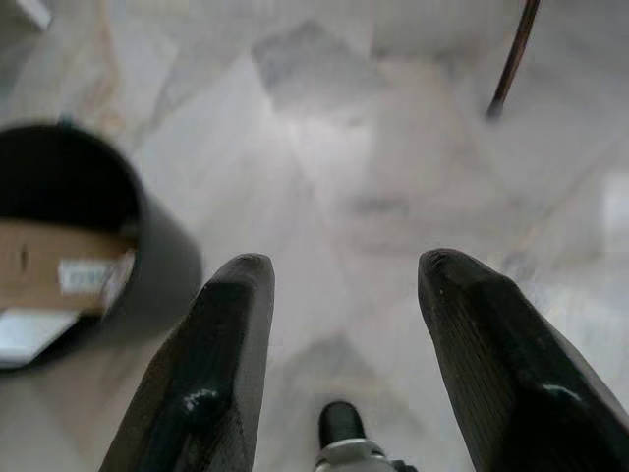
The distance between the lens and the black rubbish bin at (88,247) is 60.2 centimetres.
The camera sees the spot at pixel (177,119) at a depth of 83.9 centimetres.
The spot at pixel (536,80) lies at a distance from the black rubbish bin at (88,247) of about 90.3 centimetres.
Looking through the camera, the spot at pixel (362,332) is about 67.9 centimetres away.
